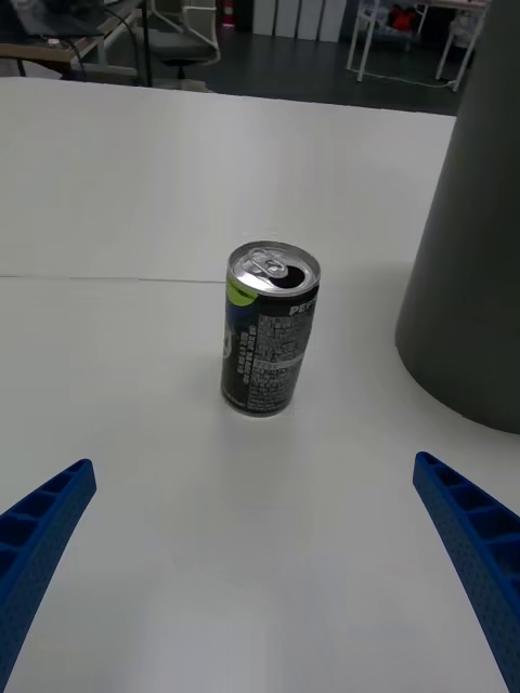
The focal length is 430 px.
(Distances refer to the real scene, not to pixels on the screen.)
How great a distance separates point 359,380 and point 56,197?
39.7cm

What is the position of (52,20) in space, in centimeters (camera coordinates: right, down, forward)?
(-67.5, -107.9, 138.5)

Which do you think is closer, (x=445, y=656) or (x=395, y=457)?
(x=445, y=656)

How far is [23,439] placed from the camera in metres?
0.261

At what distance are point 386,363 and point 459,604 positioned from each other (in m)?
0.172

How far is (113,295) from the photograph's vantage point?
1.208ft

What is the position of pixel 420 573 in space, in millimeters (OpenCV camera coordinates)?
(87, 120, 225)

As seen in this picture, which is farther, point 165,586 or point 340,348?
point 340,348

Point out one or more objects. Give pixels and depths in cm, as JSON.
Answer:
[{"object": "can", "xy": [270, 328], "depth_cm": 23.3}, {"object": "gray bin", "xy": [472, 248], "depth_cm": 24.7}]

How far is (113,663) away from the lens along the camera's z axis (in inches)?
7.34

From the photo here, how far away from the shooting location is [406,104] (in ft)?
11.423

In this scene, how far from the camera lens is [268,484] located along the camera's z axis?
25.5 cm

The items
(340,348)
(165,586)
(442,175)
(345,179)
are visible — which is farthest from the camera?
(345,179)

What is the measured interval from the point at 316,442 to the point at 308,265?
11.6 cm

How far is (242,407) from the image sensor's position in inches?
11.20

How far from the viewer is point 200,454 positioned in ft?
0.871

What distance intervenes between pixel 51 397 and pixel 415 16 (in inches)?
229.55

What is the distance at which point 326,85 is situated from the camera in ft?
11.906
